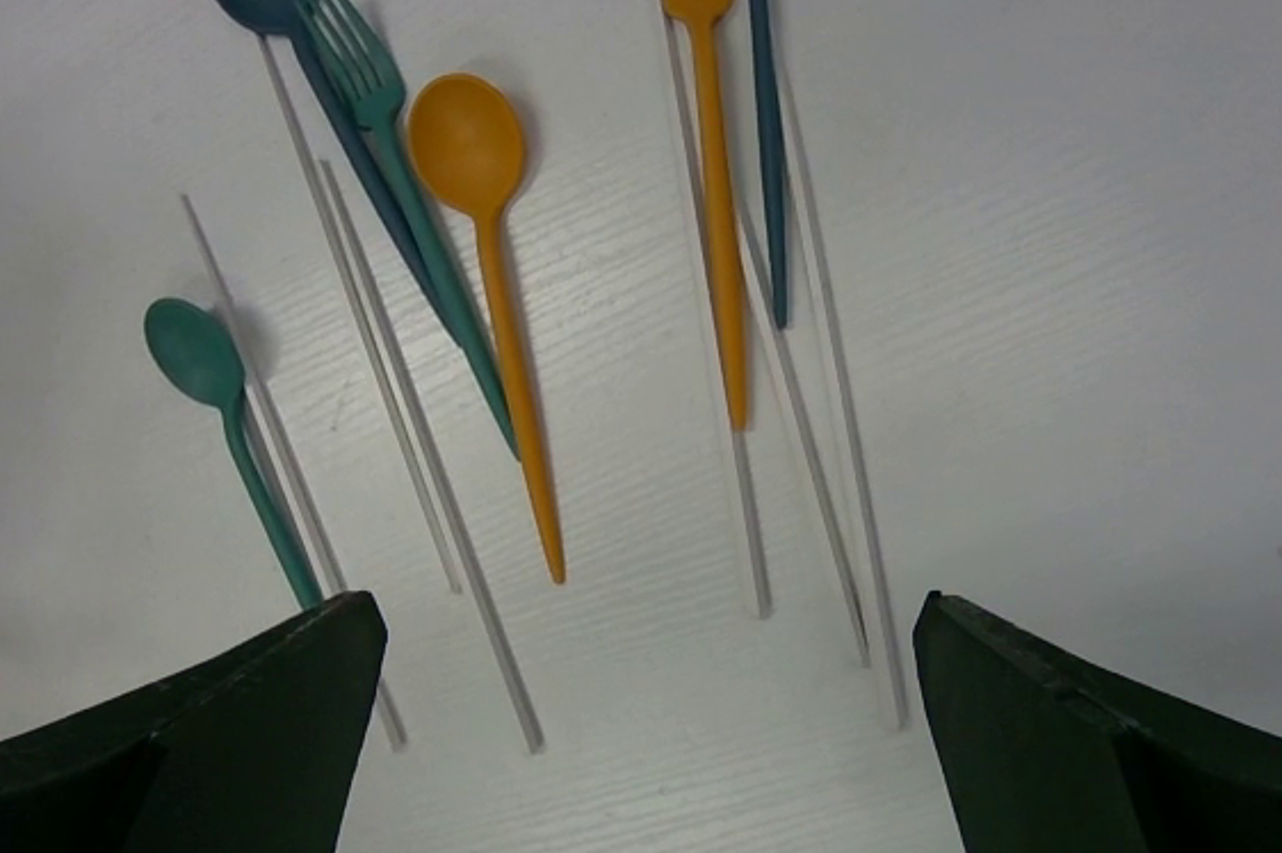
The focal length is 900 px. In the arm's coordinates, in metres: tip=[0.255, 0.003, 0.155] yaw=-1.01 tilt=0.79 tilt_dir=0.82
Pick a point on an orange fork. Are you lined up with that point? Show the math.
Orange fork: at (710, 149)
Spot straight below the gripper: (769, 503)
Gap right in the picture ≈ -0.017 m
Gap up in the picture ≈ 0.114 m
Picture right, in the arm's axes = (cos(yaw), sin(yaw)) = (cos(-1.01), sin(-1.01)) = (0.532, -0.847)
Picture up, in the arm's axes = (-sin(yaw), cos(yaw)) = (0.847, 0.532)
Move = gap right × picture right + gap up × picture up = -0.017 × (0.532, -0.847) + 0.114 × (0.847, 0.532) = (0.088, 0.075) m
Goal = tip + move = (0.255, 0.003) + (0.088, 0.075) = (0.343, 0.078) m
Distance to move = √(0.088² + 0.075²) = 0.116 m
Lined up (within 0.02 m)? 0.116 ≥ 0.02, so no
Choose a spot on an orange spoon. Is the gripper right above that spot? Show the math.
Orange spoon: at (487, 217)
Spot straight below the gripper: (769, 503)
Gap right in the picture ≈ -0.096 m
Gap up in the picture ≈ 0.098 m
Picture right, in the arm's axes = (cos(yaw), sin(yaw)) = (cos(-1.01), sin(-1.01)) = (0.532, -0.847)
Picture up, in the arm's axes = (-sin(yaw), cos(yaw)) = (0.847, 0.532)
Move = gap right × picture right + gap up × picture up = -0.096 × (0.532, -0.847) + 0.098 × (0.847, 0.532) = (0.032, 0.133) m
Goal = tip + move = (0.255, 0.003) + (0.032, 0.133) = (0.287, 0.136) m
Distance to move = √(0.032² + 0.133²) = 0.137 m
Lined up (within 0.02 m)? 0.137 ≥ 0.02, so no
